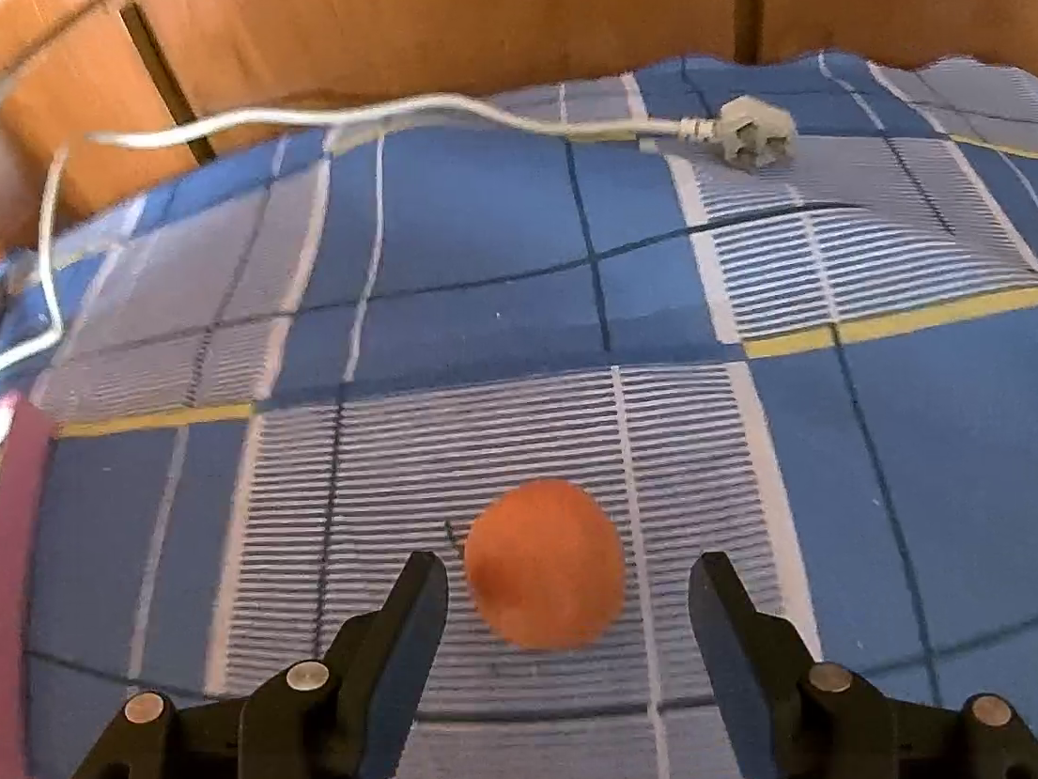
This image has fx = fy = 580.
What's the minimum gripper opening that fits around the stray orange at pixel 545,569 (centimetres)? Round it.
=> 4 centimetres
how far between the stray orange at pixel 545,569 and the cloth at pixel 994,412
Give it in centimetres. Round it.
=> 15 centimetres
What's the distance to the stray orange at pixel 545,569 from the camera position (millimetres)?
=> 120 millimetres
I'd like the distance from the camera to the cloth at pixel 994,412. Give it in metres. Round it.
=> 0.15 metres
